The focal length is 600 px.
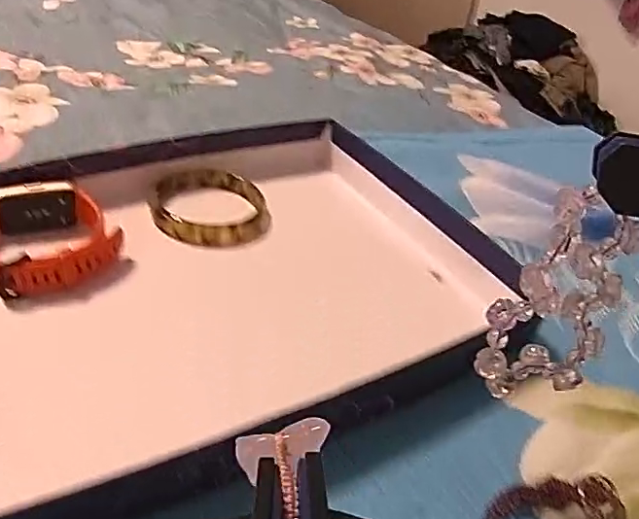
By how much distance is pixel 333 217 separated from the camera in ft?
1.11

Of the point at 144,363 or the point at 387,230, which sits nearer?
the point at 144,363

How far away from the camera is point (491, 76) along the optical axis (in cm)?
162.0

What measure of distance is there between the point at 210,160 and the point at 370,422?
0.18 m

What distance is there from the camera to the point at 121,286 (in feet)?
0.85

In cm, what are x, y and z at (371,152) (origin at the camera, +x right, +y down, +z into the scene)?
(3.1, -6.4, 35.2)

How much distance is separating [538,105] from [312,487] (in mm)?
1626

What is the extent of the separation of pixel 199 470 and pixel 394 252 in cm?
18.2

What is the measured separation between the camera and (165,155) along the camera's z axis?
319 millimetres

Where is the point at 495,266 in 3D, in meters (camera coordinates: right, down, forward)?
(0.088, 0.003, 0.292)

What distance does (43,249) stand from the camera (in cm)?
26.9

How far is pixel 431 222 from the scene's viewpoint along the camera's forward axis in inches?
12.71

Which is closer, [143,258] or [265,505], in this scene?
[265,505]

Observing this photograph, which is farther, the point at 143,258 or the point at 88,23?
the point at 88,23

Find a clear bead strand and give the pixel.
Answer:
(546, 327)

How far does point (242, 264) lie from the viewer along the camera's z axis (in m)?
0.29

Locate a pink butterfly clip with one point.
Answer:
(283, 448)

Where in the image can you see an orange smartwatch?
[45, 244]

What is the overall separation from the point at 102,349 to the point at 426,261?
0.18 metres

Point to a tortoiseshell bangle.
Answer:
[210,210]

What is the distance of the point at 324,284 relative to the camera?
288mm
